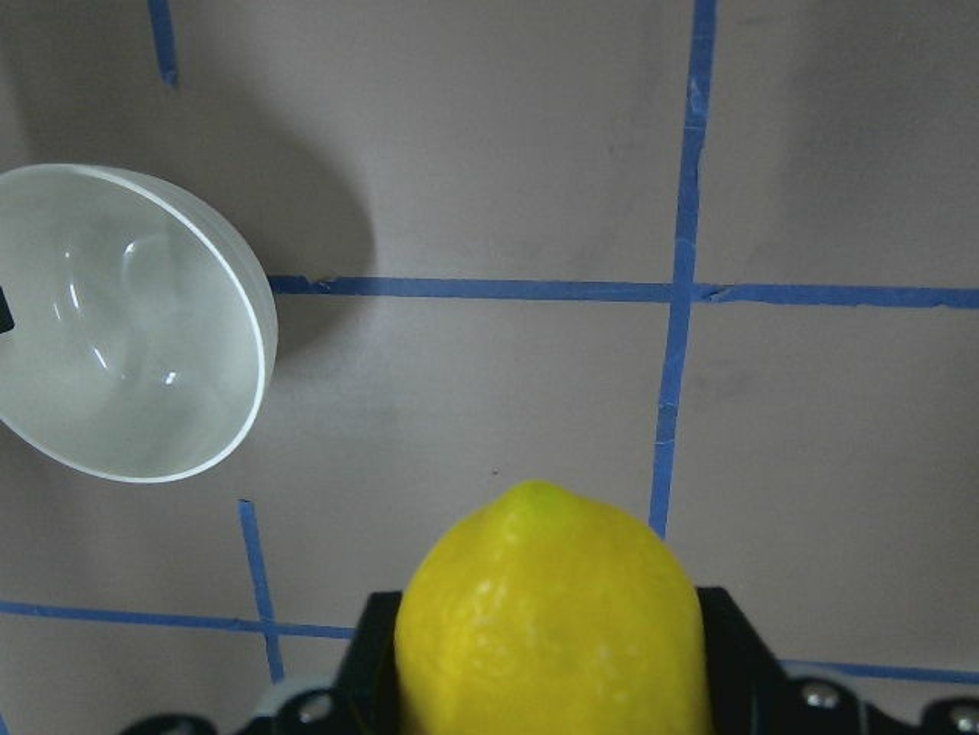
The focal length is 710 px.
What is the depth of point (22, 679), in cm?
52.1
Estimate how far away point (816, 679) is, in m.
0.113
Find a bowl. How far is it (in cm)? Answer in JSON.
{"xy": [138, 352], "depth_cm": 39.1}
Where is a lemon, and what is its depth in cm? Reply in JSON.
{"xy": [548, 616], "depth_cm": 11.3}
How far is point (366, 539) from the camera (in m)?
0.432
